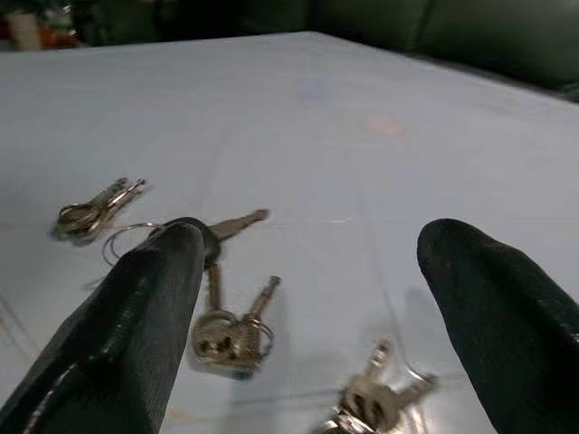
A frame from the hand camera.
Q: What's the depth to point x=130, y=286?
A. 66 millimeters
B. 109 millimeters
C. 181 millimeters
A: A
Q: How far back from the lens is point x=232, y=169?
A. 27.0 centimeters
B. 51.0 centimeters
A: A
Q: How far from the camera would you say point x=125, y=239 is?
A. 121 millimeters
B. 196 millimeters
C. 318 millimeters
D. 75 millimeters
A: B
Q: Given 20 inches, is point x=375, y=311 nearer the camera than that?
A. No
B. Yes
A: B
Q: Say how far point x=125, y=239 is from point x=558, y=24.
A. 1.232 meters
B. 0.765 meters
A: A
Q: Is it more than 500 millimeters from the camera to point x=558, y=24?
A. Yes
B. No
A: A
